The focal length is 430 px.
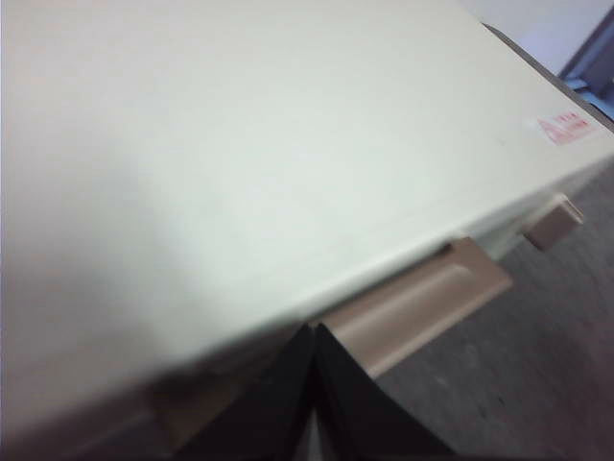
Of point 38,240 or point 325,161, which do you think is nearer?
point 38,240

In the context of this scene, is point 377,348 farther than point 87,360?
Yes

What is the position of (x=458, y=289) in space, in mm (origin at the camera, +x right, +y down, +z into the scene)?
(53, 21, 160)

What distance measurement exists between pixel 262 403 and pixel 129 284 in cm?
5.5

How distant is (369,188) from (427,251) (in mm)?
32

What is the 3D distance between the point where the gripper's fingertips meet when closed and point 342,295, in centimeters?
2.1

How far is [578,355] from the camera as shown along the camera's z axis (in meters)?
0.425

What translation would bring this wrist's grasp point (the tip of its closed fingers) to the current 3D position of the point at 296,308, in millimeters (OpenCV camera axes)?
(-6, -7, 2)

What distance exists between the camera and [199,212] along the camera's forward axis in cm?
13.4

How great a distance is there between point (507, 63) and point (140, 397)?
265 millimetres

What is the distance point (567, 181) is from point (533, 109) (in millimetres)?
43

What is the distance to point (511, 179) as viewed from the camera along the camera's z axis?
0.190 meters

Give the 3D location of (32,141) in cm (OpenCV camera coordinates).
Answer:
(-8.8, -2.8, 13.7)

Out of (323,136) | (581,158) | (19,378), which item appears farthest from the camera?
(581,158)

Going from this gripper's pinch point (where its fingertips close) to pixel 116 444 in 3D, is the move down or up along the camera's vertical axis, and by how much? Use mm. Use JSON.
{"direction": "down", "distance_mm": 30}

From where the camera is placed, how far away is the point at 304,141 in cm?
16.7

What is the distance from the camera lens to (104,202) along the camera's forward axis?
12.9 centimetres

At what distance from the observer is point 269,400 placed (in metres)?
0.082

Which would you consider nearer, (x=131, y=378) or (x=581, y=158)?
(x=131, y=378)

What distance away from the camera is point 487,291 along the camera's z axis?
6.47 inches

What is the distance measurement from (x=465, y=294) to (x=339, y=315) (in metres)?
0.052

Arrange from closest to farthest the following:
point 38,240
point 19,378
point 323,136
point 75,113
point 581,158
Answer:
point 19,378, point 38,240, point 75,113, point 323,136, point 581,158

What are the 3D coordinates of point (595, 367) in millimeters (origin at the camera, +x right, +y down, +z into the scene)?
(272, 132, 423)

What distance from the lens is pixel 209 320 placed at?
11.4 centimetres

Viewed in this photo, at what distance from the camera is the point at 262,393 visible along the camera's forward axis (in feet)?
0.280

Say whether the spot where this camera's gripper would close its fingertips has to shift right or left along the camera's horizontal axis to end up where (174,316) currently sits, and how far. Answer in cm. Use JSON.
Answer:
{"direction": "left", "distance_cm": 3.7}
